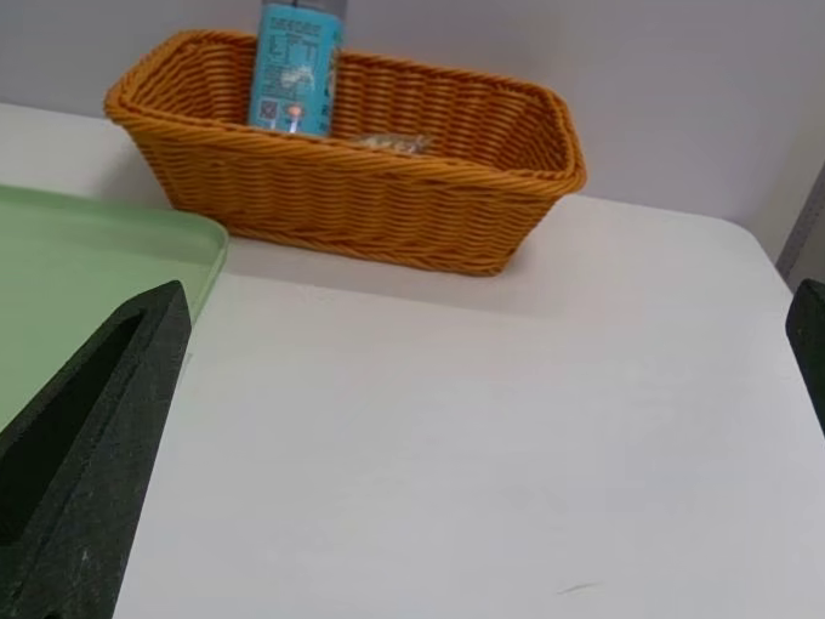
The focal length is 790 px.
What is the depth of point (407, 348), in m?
0.441
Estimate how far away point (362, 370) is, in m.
0.420
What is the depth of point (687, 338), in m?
0.498
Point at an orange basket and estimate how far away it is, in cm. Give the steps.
Location: (436, 209)
Edge pixels: (107, 113), (574, 191)
Size in the image = √((574 - 107)² + (191 - 113)²) = 473 px
Actual size ≈ 26.7 cm
Depth = focal length · actual size / size in the image = 790 · 26.7 / 473 = 44.6 cm
